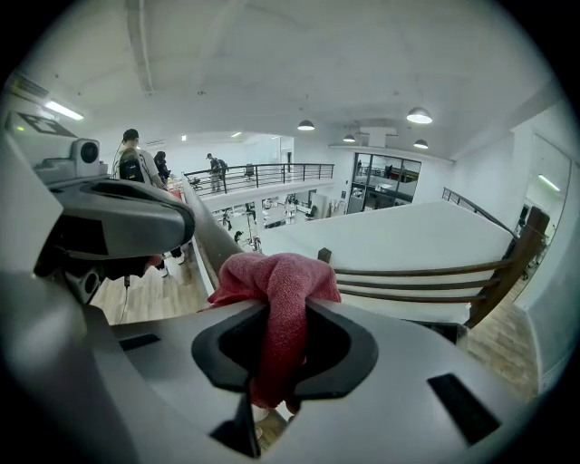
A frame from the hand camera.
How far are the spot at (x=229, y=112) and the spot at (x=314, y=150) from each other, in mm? 5135 millimeters.
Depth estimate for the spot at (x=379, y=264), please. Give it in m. 1.552 meters.
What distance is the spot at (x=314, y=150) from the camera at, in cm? 726.1 centimeters.
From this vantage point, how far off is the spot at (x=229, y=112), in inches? 139.8 inches.
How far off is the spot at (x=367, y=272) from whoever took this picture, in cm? 170.1 centimeters.
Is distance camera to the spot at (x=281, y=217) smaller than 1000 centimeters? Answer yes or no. Yes.
